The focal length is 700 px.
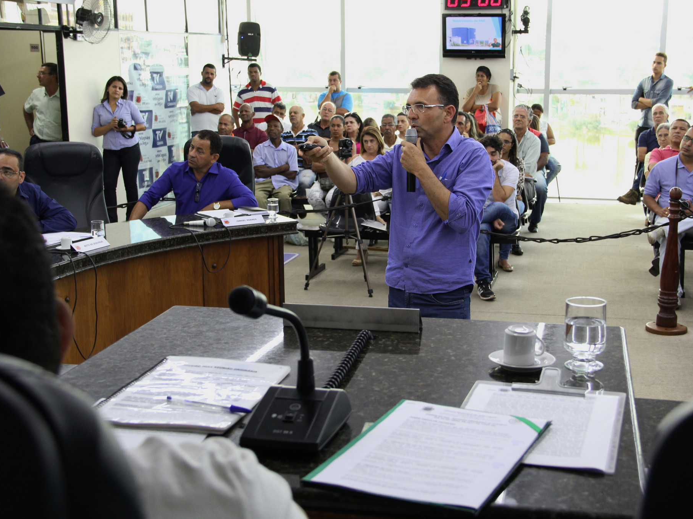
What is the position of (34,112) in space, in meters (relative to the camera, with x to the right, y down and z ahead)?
(-3.18, -1.51, 7.22)

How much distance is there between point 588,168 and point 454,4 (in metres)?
3.06

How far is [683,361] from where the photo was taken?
383 centimetres

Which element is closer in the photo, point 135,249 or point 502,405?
point 502,405

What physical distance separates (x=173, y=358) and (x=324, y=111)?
6.86 meters

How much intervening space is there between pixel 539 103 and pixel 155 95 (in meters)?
5.21

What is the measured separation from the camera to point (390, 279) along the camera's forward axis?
267 cm

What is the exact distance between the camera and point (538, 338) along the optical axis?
1.73 meters

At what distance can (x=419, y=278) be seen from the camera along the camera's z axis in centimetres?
258

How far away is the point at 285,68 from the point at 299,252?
517 cm

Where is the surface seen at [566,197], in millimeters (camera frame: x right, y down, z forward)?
(3203, -908, 10090)

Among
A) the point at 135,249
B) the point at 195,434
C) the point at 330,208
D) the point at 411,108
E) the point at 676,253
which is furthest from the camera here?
the point at 330,208

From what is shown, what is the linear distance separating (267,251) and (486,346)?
2.38 metres

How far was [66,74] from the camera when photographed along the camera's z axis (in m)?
6.83

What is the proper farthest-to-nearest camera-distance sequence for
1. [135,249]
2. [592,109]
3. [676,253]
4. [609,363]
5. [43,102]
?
[592,109] → [43,102] → [676,253] → [135,249] → [609,363]

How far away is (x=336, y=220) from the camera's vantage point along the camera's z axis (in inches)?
225

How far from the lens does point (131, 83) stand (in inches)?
312

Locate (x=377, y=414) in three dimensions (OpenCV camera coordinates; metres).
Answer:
(0.06, 0.31, 1.38)

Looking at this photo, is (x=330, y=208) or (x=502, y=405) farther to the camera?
(x=330, y=208)

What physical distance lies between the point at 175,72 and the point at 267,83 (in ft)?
5.61

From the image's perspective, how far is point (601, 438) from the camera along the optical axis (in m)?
1.24

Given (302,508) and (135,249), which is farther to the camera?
(135,249)

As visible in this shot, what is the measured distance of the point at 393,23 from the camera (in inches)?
412
